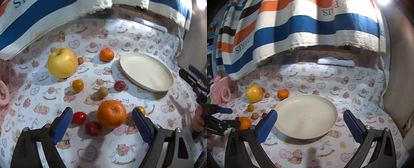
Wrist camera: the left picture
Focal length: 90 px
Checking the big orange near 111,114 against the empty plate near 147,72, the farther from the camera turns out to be the empty plate.
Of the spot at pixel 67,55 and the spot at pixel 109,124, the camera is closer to the spot at pixel 109,124.
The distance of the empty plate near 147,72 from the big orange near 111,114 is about 208 mm.
